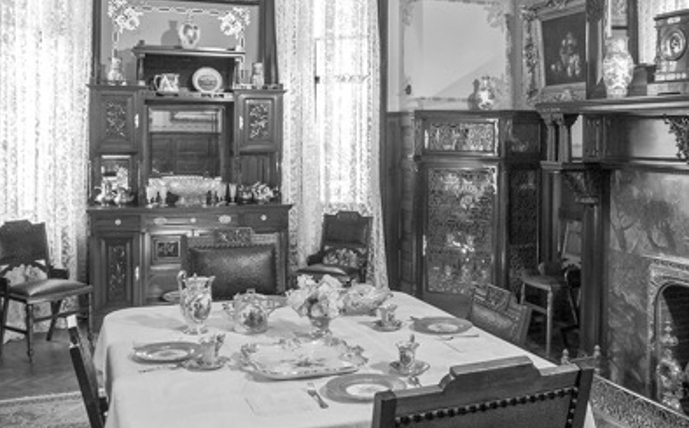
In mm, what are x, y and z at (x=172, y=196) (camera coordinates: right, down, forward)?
(-1551, -174, 7689)

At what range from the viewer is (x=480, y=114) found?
7082mm

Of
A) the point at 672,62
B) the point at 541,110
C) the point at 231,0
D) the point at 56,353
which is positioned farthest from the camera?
the point at 231,0

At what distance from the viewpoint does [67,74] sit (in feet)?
24.4

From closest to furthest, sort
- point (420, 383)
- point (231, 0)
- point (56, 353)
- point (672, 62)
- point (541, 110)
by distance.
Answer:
point (420, 383) → point (672, 62) → point (541, 110) → point (56, 353) → point (231, 0)

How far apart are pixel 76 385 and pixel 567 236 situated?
395 cm

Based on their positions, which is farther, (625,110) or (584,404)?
(625,110)

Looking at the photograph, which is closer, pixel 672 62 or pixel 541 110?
pixel 672 62

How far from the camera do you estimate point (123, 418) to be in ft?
8.76

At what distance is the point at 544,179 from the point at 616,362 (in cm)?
229

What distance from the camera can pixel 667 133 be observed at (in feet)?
15.5

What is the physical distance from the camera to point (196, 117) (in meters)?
8.07

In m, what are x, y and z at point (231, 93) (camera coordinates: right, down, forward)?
(-1.05, -1.15, 7.83)

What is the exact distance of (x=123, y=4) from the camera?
26.1ft

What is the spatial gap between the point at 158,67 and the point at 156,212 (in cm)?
156

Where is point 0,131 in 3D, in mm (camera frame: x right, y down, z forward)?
(-2793, -690, 7000)

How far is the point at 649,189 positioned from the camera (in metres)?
4.92

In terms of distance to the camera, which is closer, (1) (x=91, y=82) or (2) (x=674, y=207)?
(2) (x=674, y=207)

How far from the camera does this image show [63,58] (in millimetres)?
7416

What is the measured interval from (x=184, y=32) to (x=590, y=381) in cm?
631

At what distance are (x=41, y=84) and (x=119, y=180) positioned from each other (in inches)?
41.8

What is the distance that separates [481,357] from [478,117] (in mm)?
4180

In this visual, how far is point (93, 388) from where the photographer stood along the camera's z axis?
3.07 metres
